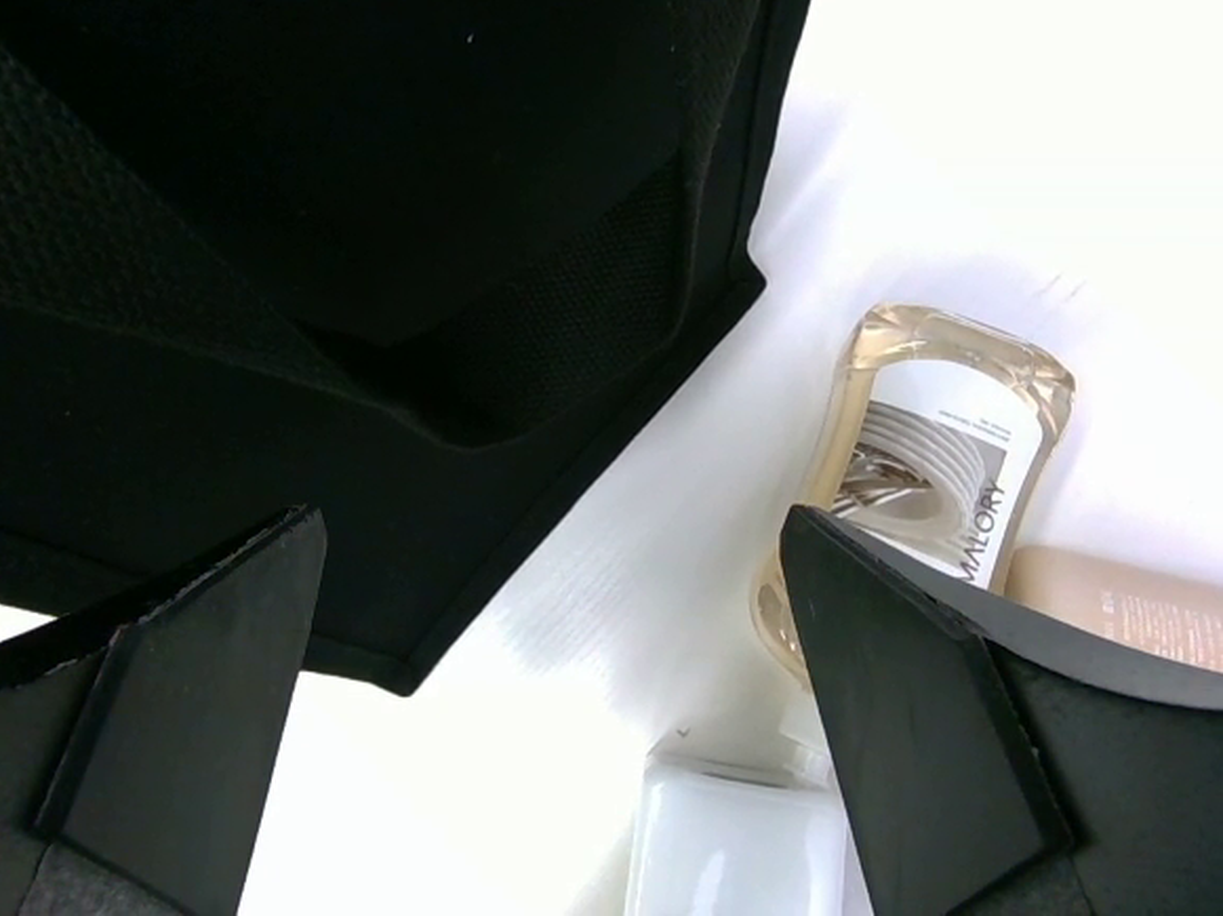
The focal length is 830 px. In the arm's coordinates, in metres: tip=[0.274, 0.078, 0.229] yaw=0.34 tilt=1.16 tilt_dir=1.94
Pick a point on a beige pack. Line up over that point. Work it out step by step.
Beige pack: at (1131, 611)
Spot straight below the gripper: (593, 605)
Gap right in the image ≈ 0.192 m
Gap up in the image ≈ -0.008 m
Image right, in the arm's axes = (cos(yaw), sin(yaw)) = (cos(0.34), sin(0.34)) = (0.943, 0.333)
Image up, in the arm's axes = (-sin(yaw), cos(yaw)) = (-0.333, 0.943)
Move = gap right × image right + gap up × image up = 0.192 × (0.943, 0.333) + (-0.008) × (-0.333, 0.943) = (0.184, 0.056) m
Goal = tip + move = (0.274, 0.078) + (0.184, 0.056) = (0.458, 0.134) m
Distance to move = √(0.184² + 0.056²) = 0.192 m
Lined up before moving (within 0.02 m)? 0.192 ≥ 0.02, so no
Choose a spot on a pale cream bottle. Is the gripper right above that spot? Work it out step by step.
Pale cream bottle: at (929, 464)
Spot straight below the gripper: (593, 605)
Gap right in the image ≈ 0.131 m
Gap up in the image ≈ 0.048 m
Image right, in the arm's axes = (cos(yaw), sin(yaw)) = (cos(0.34), sin(0.34)) = (0.943, 0.333)
Image up, in the arm's axes = (-sin(yaw), cos(yaw)) = (-0.333, 0.943)
Move = gap right × image right + gap up × image up = 0.131 × (0.943, 0.333) + 0.048 × (-0.333, 0.943) = (0.108, 0.089) m
Goal = tip + move = (0.274, 0.078) + (0.108, 0.089) = (0.382, 0.167) m
Distance to move = √(0.108² + 0.089²) = 0.140 m
Lined up (within 0.02 m)? 0.140 ≥ 0.02, so no
